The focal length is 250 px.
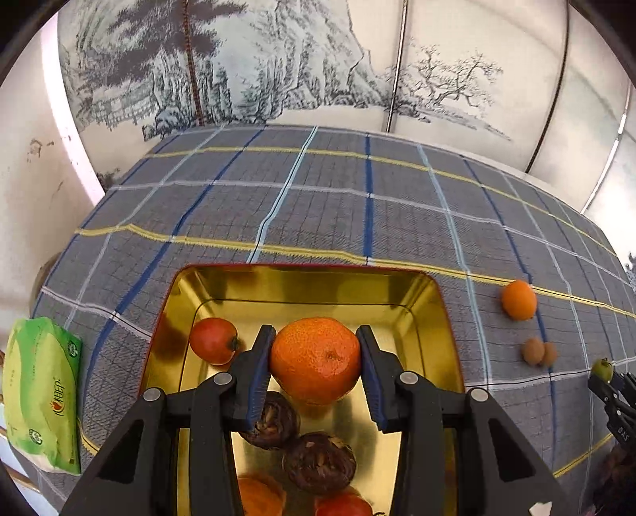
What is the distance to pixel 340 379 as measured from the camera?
8.7cm

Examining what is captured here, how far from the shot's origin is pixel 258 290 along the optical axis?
170mm

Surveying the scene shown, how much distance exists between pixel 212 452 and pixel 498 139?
819 mm

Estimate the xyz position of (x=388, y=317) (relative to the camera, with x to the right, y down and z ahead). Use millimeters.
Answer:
(56, 38, 184)

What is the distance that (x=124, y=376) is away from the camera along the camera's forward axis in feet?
0.418

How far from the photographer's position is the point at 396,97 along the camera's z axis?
474 mm

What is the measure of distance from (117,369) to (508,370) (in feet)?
1.041

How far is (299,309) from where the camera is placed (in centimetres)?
18.5

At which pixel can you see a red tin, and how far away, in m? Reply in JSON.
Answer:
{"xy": [398, 284], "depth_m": 0.160}

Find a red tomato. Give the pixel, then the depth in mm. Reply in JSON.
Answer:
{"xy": [214, 340], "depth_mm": 140}

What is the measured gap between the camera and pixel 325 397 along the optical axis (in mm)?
88

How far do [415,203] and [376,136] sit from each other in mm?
225

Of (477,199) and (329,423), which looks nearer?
(329,423)

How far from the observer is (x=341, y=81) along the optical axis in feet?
1.485

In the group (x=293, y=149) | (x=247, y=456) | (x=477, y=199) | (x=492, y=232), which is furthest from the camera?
(x=293, y=149)

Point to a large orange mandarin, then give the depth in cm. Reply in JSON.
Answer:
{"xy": [316, 363], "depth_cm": 8.7}

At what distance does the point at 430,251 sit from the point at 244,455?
241mm

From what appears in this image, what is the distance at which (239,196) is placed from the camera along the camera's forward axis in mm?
277

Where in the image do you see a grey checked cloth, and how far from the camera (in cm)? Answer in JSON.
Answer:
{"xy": [318, 206], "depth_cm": 26.7}

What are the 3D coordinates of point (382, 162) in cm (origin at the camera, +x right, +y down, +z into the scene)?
(10.3, -16.6, 34.5)
